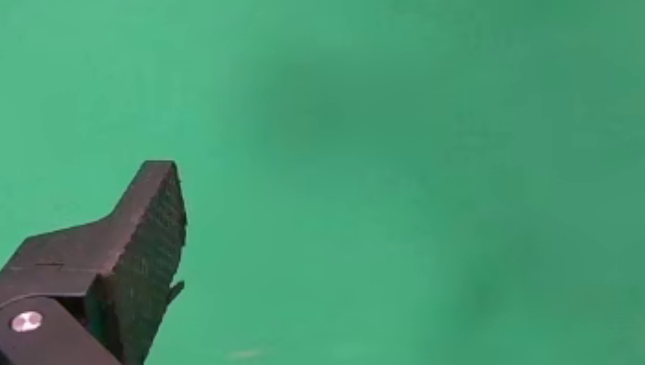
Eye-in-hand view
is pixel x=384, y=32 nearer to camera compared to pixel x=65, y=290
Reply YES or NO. NO
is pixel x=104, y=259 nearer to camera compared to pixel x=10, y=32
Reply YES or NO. YES
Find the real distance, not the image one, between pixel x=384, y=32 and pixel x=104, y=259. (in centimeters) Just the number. 14.1
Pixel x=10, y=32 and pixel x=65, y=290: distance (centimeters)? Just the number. 16.9
